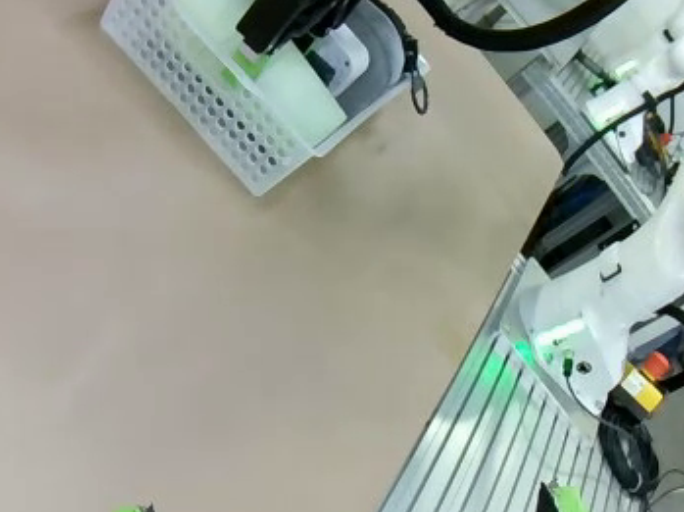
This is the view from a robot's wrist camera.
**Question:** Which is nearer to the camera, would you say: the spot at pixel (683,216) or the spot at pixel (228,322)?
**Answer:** spot at pixel (228,322)

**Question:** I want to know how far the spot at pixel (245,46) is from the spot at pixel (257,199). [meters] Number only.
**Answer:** 0.122

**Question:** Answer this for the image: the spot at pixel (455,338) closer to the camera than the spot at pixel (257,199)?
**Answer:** No

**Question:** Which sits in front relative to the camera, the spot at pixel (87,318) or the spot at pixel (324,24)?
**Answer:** spot at pixel (87,318)

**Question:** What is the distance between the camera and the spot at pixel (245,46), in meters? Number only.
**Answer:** 0.497

